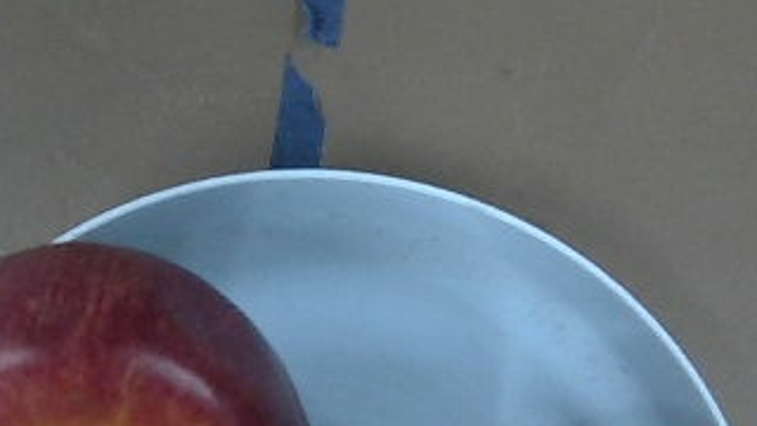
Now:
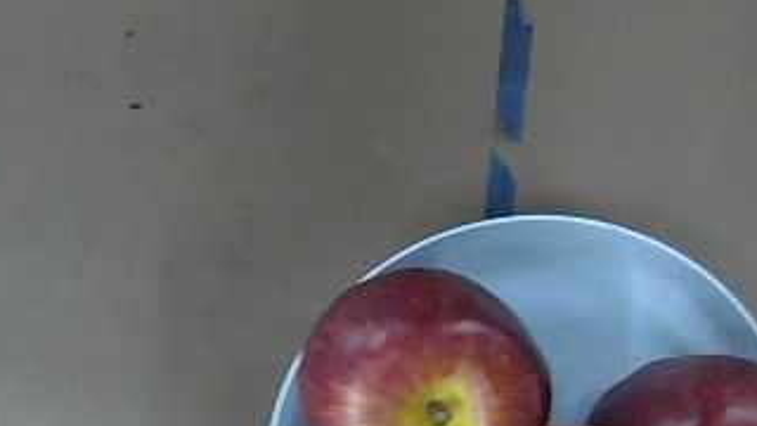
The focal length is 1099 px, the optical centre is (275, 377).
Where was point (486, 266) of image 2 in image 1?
[253, 254]
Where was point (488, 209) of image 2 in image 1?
[276, 157]
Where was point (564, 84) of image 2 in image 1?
out of view
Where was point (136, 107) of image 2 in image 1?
out of view
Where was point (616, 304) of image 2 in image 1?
[478, 339]
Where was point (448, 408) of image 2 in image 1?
out of view
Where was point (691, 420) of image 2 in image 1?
out of view
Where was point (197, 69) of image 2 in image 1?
out of view
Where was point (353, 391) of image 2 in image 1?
out of view
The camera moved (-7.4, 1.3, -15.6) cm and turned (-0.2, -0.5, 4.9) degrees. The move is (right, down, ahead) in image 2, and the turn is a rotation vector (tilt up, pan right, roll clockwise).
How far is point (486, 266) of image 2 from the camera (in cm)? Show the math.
Match in image 1: (253, 254)
Lens distortion: small
Corrected for the turn = (253, 254) rotated by (0.2, 0.5, -4.9) degrees = (252, 252)
Disparity in x = 252 - 486 = -234 px
Pixels from centre = 252 - 275 = -23 px
Depth = (focal length · move right - pixels from centre · move ahead) / disparity = (1099 · (-7.4) - (-23) · (-15.6)) / (-234) = (-8132.6 - 358.8) / (-234) = -8491.4 / (-234) = 36.3 cm
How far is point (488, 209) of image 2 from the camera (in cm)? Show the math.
Match in image 1: (276, 157)
Lens distortion: small
Corrected for the turn = (276, 157) rotated by (0.2, 0.5, -4.9) degrees = (267, 153)
Disparity in x = 267 - 488 = -221 px
Pixels from centre = 267 - 275 = -8 px
Depth = (focal length · move right - pixels from centre · move ahead) / disparity = (1099 · (-7.4) - (-8) · (-15.6)) / (-221) = (-8132.6 - 124.8) / (-221) = -8257.4 / (-221) = 37.4 cm
